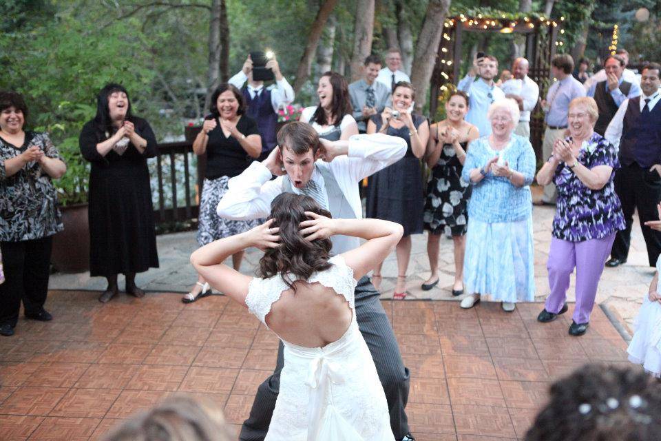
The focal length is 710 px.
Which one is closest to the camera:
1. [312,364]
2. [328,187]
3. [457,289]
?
[312,364]

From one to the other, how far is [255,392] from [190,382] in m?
0.47

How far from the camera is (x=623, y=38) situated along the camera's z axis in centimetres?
2334

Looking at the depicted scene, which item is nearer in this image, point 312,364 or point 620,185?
point 312,364

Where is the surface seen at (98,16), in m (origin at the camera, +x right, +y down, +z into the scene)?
(-3.97, -3.49, 12.16)

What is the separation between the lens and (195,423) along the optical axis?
1407mm

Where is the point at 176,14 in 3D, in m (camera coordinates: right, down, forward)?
(-3.14, -4.19, 14.52)

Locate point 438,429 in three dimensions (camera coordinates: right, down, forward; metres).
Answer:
(0.63, 1.23, 4.18)

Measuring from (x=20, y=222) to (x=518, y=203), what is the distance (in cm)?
393

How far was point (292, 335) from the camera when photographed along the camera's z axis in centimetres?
292

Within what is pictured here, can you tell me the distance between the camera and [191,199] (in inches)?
356

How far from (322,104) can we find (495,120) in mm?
1378

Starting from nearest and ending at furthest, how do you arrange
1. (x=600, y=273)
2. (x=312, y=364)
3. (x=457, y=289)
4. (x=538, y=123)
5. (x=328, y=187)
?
(x=312, y=364)
(x=328, y=187)
(x=600, y=273)
(x=457, y=289)
(x=538, y=123)

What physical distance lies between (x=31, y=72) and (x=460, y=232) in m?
5.26

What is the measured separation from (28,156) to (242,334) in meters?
2.10

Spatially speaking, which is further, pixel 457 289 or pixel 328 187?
pixel 457 289

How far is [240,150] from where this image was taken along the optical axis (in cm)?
618

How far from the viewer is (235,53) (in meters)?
19.8

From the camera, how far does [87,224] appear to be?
6.86m

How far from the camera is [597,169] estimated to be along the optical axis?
5156mm

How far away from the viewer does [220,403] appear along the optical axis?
4.50 meters

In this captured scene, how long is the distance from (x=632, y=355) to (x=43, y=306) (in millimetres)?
4620
